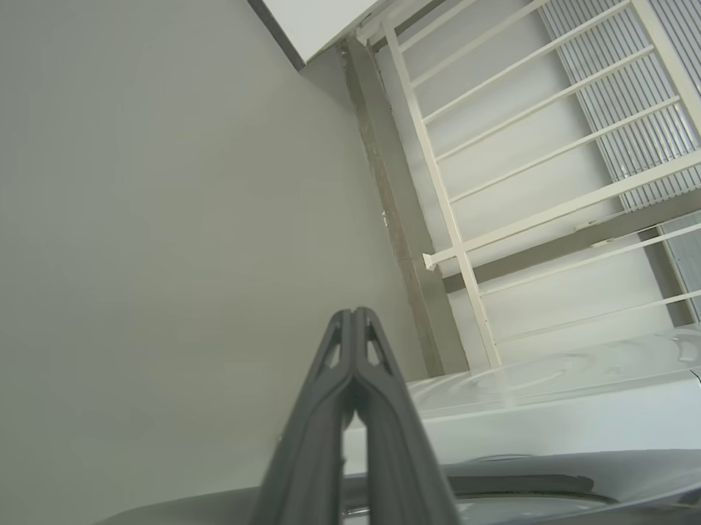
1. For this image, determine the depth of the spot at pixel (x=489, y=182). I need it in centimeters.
115.8 centimeters
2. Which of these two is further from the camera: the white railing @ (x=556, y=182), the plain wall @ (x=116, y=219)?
the white railing
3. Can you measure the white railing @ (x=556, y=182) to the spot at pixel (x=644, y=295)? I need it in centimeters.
42.2 centimeters
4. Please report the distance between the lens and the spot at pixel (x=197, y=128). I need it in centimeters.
79.0 centimeters
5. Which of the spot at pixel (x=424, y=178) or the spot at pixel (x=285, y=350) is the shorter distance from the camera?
the spot at pixel (x=285, y=350)
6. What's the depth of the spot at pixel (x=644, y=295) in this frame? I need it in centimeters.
102.2 centimeters
